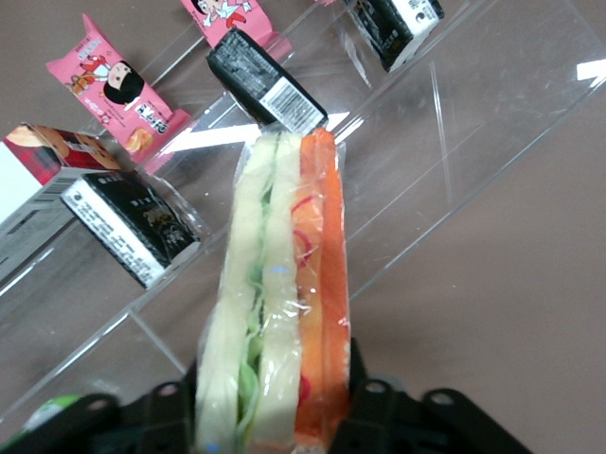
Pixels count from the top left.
Operator: Need depth of the sandwich @ (279, 293) from the camera. A rough figure will do.
Robot: 13 cm
Operator: How far away does the point at (329, 78) sit from the point where this was shot? A rough figure will do.
Robot: 34 cm
Operator: Who's closer to the camera, the point at (390, 375) or the point at (177, 434)?
Robot: the point at (177, 434)
Operator: Am I right that the point at (265, 284) is closer to the camera than the point at (407, 128), or not?
Robot: yes
Operator: For the log: distance between the point at (407, 128) and the sandwich @ (279, 293)? A rough figure will do.
Robot: 25 cm
